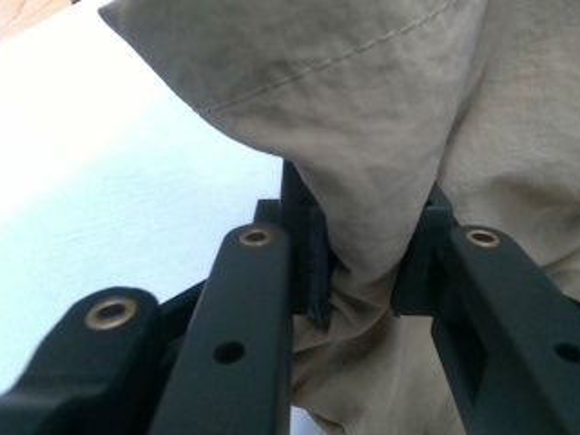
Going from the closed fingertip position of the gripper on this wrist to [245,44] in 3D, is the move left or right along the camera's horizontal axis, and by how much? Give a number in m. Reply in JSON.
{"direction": "left", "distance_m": 0.021}

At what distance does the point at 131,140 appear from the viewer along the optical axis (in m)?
0.25

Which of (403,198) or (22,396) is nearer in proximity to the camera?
(22,396)

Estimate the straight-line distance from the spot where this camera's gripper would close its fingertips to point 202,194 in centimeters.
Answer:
13.9

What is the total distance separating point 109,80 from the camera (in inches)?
10.69

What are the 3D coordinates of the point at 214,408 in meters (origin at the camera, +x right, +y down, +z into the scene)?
(-0.009, 0.022, 0.047)

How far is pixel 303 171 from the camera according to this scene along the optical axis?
79mm

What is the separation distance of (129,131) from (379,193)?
21.3cm

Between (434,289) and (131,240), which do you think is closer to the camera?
(434,289)

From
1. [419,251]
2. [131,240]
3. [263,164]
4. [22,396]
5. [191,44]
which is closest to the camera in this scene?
[22,396]

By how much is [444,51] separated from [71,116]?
24.6cm

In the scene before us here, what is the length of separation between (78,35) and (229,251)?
0.29 metres

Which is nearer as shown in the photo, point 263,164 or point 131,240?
point 131,240

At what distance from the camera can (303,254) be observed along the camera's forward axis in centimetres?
9.0

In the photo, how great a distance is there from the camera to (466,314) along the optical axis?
0.07m

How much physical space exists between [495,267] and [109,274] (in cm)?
18.4

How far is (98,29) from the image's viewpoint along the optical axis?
296mm

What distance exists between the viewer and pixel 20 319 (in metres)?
0.19

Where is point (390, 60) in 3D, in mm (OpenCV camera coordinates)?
(18, -28, 68)

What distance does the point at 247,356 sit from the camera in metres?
0.05

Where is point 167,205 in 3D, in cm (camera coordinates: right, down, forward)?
(-6.8, -0.7, 22.5)

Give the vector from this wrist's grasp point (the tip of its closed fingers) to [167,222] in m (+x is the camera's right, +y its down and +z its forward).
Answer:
(-0.079, 0.007, 0.113)

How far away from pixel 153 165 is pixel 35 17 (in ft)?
0.65

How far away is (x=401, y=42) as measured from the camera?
67 mm

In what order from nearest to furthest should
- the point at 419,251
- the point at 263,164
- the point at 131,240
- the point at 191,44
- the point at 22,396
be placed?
the point at 22,396
the point at 191,44
the point at 419,251
the point at 131,240
the point at 263,164

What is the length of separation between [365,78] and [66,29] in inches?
11.94

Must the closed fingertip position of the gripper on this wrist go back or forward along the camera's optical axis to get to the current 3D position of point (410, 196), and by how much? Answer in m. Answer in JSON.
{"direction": "back", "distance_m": 0.025}
